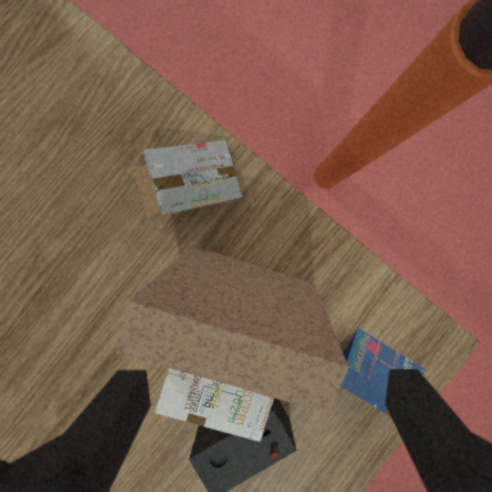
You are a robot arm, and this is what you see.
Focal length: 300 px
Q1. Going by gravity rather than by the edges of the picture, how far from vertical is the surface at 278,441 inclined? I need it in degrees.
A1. 89

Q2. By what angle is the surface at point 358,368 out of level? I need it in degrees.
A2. 29

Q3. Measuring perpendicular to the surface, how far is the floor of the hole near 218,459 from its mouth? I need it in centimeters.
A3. 0.3

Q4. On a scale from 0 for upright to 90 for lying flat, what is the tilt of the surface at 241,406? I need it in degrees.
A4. 90

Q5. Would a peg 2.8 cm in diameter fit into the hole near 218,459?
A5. no

